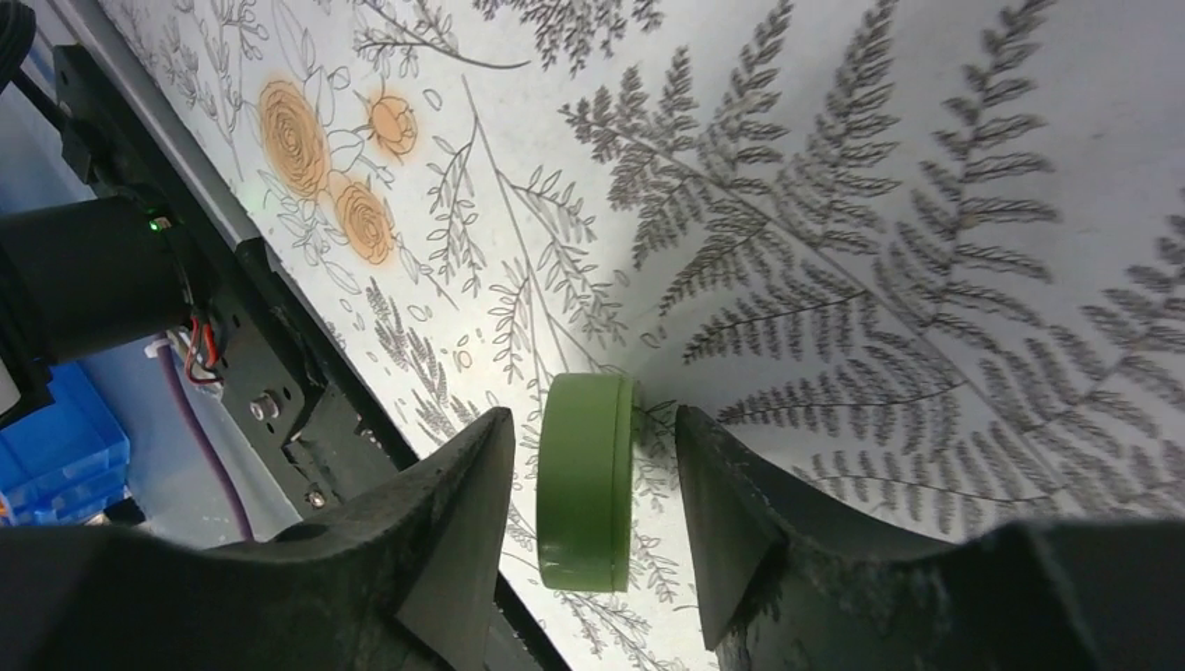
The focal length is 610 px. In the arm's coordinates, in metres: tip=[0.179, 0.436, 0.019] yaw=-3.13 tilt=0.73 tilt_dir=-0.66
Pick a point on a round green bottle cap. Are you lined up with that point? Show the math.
Round green bottle cap: pixel (590, 413)
Spot straight below the gripper: (594, 416)
Error right in the image ≈ 0.006 m
Error up in the image ≈ 0.009 m
Image right, in the arm's axes = (cos(yaw), sin(yaw)) = (cos(-3.13), sin(-3.13)) = (-1.000, -0.012)
Image up, in the arm's axes = (-sin(yaw), cos(yaw)) = (0.012, -1.000)
Move = error right × image right + error up × image up = 0.006 × (-1.000, -0.012) + 0.009 × (0.012, -1.000) = (-0.006, -0.009) m
New position = tip + move = (0.179, 0.436) + (-0.006, -0.009) = (0.173, 0.427) m
Length of the move = √((-0.006)² + (-0.009)²) = 0.011 m
Lined up (within 0.02 m)? 0.011 < 0.02, so yes
